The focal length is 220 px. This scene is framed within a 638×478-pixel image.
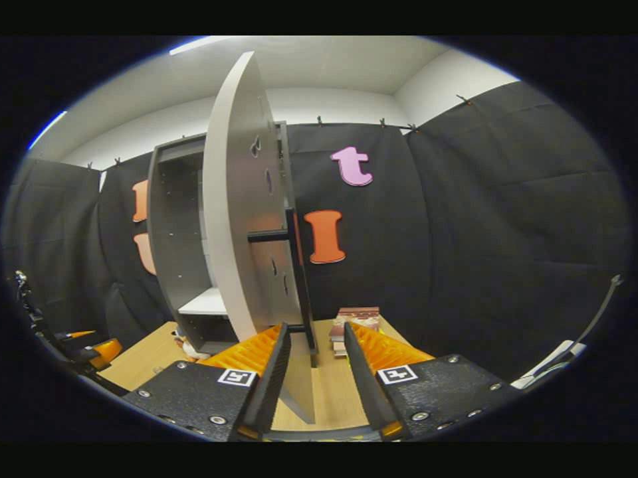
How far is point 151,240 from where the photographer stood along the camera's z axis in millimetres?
389

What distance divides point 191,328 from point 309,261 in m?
0.600

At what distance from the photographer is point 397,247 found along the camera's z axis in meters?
0.988

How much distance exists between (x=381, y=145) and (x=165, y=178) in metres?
1.004

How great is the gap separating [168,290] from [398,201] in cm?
102.8

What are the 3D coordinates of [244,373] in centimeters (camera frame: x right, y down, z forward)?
(-3.0, 6.3, 6.7)

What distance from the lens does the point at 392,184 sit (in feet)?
3.260

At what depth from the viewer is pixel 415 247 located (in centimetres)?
99.6

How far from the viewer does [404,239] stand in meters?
0.992

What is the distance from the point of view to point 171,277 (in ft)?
1.438

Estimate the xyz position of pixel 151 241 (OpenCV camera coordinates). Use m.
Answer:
(-0.396, 0.005, 0.389)

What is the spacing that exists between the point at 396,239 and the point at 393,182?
32.7 cm

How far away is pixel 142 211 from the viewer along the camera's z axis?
0.809 meters

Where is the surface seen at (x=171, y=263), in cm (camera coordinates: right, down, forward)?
(-38.1, 7.1, 44.7)

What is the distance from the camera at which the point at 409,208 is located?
3.270 ft

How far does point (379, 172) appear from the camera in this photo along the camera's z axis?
990 millimetres
